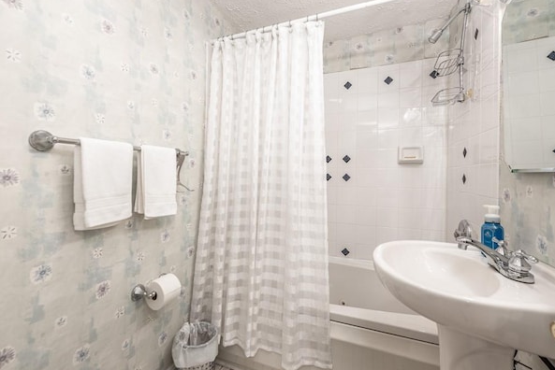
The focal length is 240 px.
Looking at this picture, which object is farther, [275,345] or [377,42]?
[377,42]

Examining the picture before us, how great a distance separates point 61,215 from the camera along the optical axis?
2.66ft

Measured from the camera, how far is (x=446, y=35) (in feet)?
5.80

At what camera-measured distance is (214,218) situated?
1.47 m

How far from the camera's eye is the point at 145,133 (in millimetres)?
1112

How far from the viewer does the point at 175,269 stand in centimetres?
131

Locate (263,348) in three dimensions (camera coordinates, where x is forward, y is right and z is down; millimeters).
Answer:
(1294, -80, 902)

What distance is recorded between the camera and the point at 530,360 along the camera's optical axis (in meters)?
0.84

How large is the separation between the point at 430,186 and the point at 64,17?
86.7 inches

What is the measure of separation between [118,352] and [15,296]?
1.73ft

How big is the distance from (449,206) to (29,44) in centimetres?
229

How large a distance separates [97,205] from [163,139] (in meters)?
0.49

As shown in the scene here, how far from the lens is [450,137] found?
171cm

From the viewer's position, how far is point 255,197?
1.31 meters

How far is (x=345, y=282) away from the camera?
190cm

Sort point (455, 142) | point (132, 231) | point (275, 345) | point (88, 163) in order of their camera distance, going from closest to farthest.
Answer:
point (88, 163) < point (132, 231) < point (275, 345) < point (455, 142)

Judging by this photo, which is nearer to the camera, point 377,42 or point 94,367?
point 94,367

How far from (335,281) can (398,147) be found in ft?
3.83

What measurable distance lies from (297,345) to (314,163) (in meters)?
0.95

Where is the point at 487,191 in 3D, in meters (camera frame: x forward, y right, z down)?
(1.16, 0.99, 0.03)

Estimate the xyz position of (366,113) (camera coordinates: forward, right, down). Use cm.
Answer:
(194, 71, -57)

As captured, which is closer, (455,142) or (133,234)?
(133,234)

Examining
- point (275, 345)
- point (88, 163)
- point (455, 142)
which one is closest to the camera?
point (88, 163)
